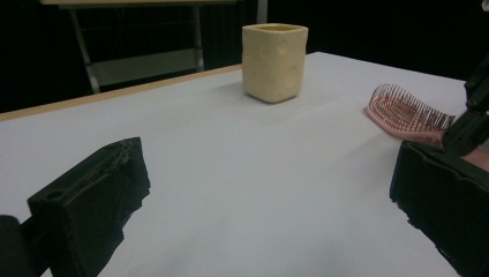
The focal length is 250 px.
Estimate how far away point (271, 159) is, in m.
0.276
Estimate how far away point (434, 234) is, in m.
0.075
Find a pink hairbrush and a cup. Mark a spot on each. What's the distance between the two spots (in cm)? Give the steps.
Pink hairbrush: pixel (414, 122), depth ≈ 32.8 cm
Cup: pixel (273, 40), depth ≈ 35.1 cm
Gap in the image plane ≈ 21.7 cm
Depth gap = 35.1 − 32.8 = 2.3 cm
Total distance = √(gap in the image plane² + depth gap²) = √(21.7² + 2.3²) = 21.8 cm
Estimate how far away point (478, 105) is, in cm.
22.6
